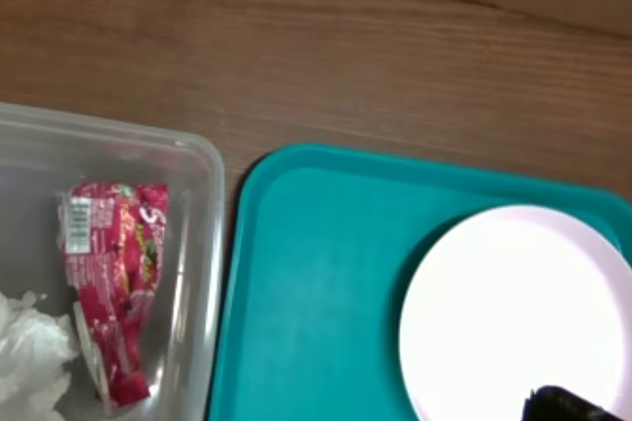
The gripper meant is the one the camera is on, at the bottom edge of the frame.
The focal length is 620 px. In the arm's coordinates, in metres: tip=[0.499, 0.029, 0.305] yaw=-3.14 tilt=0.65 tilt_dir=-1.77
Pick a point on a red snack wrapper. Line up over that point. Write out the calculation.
Red snack wrapper: at (110, 212)
Where the gripper would land: (155, 330)
Offset right in the picture ≈ -0.031 m
Offset up in the picture ≈ 0.072 m
Picture right, in the arm's axes = (cos(yaw), sin(yaw)) = (cos(-3.14), sin(-3.14)) = (-1.000, -0.002)
Picture up, in the arm's axes = (-sin(yaw), cos(yaw)) = (0.002, -1.000)
Move = offset right × picture right + offset up × picture up = -0.031 × (-1.000, -0.002) + 0.072 × (0.002, -1.000) = (0.031, -0.072) m
Target = tip + move = (0.499, 0.029) + (0.031, -0.072) = (0.530, -0.043) m
Distance to move = √(0.031² + (-0.072)²) = 0.078 m
Lined up before moving (within 0.02 m)? 0.078 ≥ 0.02, so no
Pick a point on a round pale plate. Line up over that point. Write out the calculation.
Round pale plate: at (525, 308)
Where the gripper would land: (155, 330)
Offset right in the picture ≈ 0.259 m
Offset up in the picture ≈ 0.016 m
Picture right, in the arm's axes = (cos(yaw), sin(yaw)) = (cos(-3.14), sin(-3.14)) = (-1.000, -0.002)
Picture up, in the arm's axes = (-sin(yaw), cos(yaw)) = (0.002, -1.000)
Move = offset right × picture right + offset up × picture up = 0.259 × (-1.000, -0.002) + 0.016 × (0.002, -1.000) = (-0.259, -0.017) m
Target = tip + move = (0.499, 0.029) + (-0.259, -0.017) = (0.240, 0.012) m
Distance to move = √((-0.259)² + (-0.017)²) = 0.260 m
Lined up before moving (within 0.02 m)? 0.260 ≥ 0.02, so no
